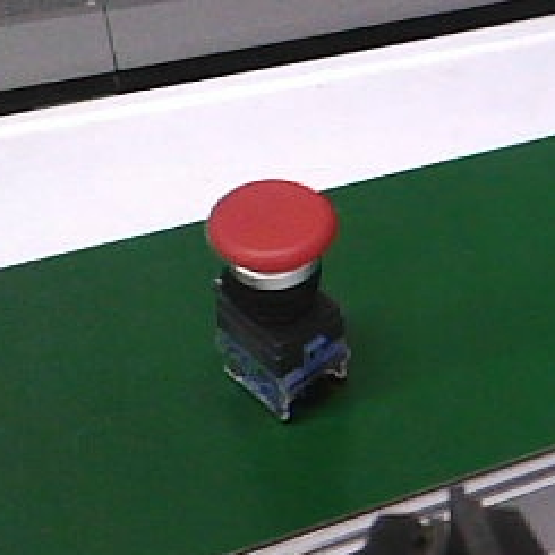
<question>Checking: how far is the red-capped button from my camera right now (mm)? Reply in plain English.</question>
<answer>Along the camera's viewing axis, the red-capped button is 320 mm out.</answer>
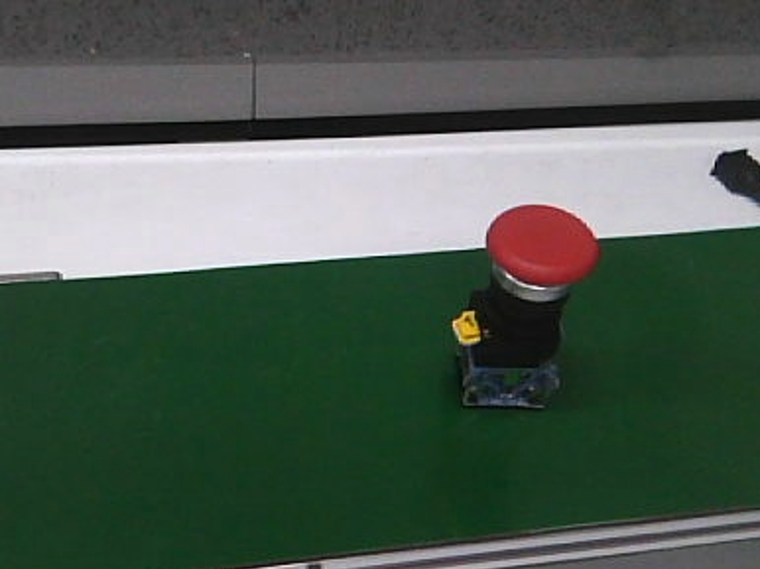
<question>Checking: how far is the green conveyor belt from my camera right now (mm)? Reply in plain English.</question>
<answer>Along the camera's viewing axis, the green conveyor belt is 363 mm out.</answer>
